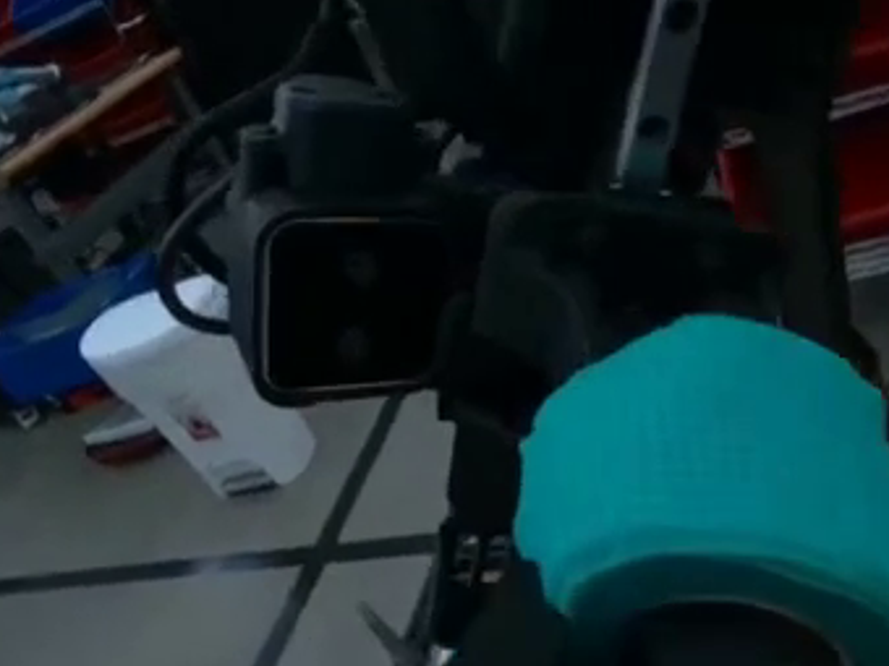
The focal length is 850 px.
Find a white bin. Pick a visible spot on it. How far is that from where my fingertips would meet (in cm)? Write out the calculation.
Where the fingertips would meet: at (588, 607), depth ≈ 11.0 cm
White bin: at (171, 369), depth ≈ 222.4 cm
Forward = object depth - fingertip depth = 222.4 - 11.0 = 211.4 cm
Right of the fingertips ≈ -90.1 cm
Down from the fingertips ≈ -25.6 cm
Distance = sqrt(forward^2 + right^2 + down^2) = sqrt(211.4^2 + (-90.1)^2 + (-25.6)^2) = 231.2 cm
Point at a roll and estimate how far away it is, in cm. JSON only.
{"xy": [717, 487], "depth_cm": 9.3}
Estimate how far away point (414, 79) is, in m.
0.22
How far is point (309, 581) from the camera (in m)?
2.13
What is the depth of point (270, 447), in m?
2.46
